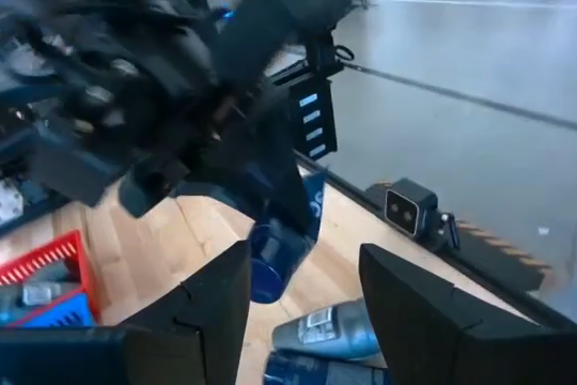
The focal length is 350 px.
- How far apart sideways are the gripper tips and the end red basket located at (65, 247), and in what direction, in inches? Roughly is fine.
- left 11in
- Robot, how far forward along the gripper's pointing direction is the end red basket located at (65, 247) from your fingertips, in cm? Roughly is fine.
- 28cm
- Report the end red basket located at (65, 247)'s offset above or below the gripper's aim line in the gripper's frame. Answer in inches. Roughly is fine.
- down 6in
